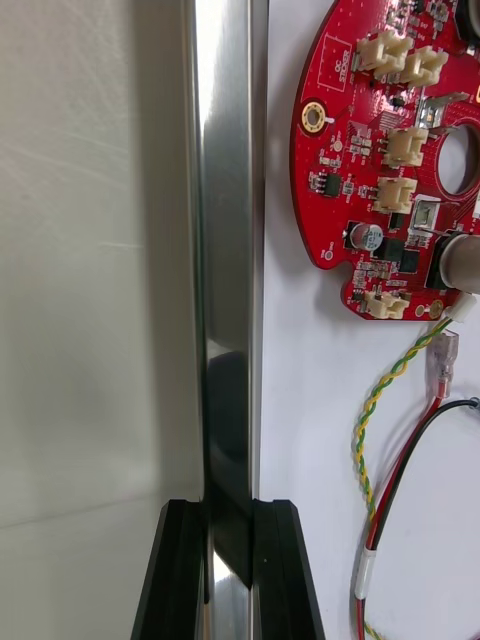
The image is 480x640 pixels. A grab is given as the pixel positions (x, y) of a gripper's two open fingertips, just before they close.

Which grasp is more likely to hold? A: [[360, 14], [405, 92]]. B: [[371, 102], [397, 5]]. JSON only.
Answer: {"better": "B", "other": "slips"}

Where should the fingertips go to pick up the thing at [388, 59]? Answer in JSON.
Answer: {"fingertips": [[310, 23], [470, 96]]}

